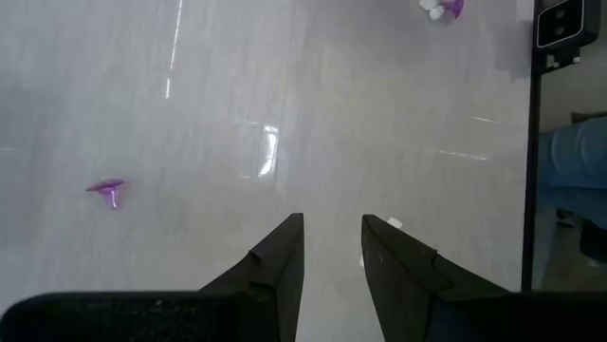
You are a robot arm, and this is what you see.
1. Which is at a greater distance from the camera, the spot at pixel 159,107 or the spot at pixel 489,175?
The spot at pixel 489,175.
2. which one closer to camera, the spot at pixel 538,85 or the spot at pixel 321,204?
The spot at pixel 321,204.
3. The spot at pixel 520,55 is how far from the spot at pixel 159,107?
15 inches.
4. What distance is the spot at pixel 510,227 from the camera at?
13 inches.
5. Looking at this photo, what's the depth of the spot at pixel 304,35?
11 inches.
